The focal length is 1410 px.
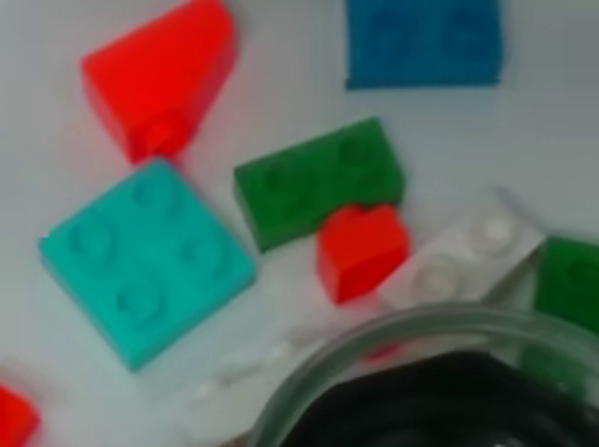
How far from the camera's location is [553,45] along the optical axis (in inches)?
11.76

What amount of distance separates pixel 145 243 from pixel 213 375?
0.029 meters

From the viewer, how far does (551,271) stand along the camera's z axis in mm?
268

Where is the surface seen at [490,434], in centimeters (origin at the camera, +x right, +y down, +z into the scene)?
(3.2, 3.6, 24.0)

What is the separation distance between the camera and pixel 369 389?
0.761ft

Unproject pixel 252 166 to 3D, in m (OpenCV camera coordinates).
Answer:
(-0.009, -0.011, 0.278)

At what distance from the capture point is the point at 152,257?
268mm

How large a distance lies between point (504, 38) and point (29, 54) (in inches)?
3.87

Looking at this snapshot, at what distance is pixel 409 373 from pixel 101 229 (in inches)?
2.80

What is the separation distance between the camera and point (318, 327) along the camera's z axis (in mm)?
271

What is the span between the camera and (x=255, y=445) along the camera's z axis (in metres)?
0.215

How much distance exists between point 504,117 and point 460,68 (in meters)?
0.014

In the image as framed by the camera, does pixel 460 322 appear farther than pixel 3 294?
No

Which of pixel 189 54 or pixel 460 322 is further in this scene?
pixel 189 54

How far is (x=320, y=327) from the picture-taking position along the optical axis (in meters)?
0.271

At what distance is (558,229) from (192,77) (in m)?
0.077

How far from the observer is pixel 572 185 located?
0.285m

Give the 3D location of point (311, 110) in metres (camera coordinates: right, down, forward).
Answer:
(0.002, -0.023, 0.292)

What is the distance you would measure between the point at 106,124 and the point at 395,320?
0.296ft

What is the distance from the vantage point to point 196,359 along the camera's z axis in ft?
0.879

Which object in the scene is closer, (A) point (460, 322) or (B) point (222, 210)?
(A) point (460, 322)
